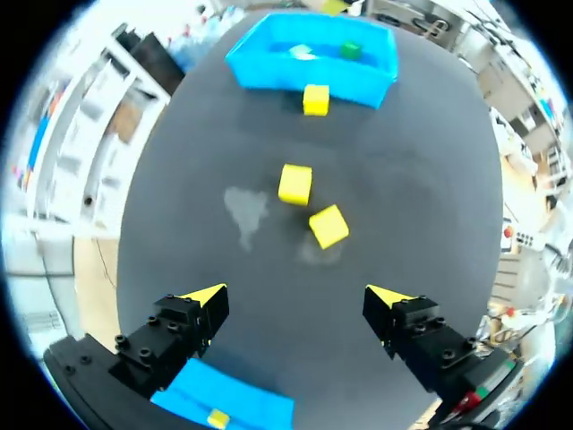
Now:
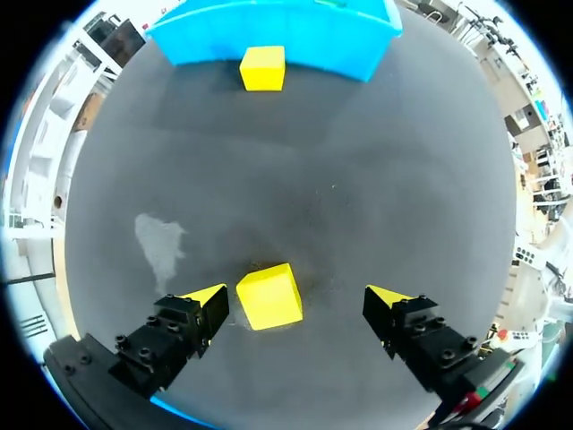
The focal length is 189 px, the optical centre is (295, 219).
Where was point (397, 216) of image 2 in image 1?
[399, 191]
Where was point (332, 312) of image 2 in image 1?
[363, 249]
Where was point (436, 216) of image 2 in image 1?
[426, 192]
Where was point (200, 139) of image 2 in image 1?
[276, 142]
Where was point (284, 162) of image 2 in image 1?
[331, 158]
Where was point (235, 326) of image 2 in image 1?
[298, 262]
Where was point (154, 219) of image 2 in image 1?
[241, 190]
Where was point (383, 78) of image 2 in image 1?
[389, 104]
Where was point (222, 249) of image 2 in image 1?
[294, 208]
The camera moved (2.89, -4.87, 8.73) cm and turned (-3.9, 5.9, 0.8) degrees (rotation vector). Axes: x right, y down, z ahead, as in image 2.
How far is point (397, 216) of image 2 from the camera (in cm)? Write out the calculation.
Match in image 1: (399, 191)
Lens distortion: too large to triangulate
Estimated depth ≈ 12.9 cm
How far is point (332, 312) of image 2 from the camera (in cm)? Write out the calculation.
Match in image 1: (363, 249)
Lens distortion: too large to triangulate
Estimated depth ≈ 12.5 cm
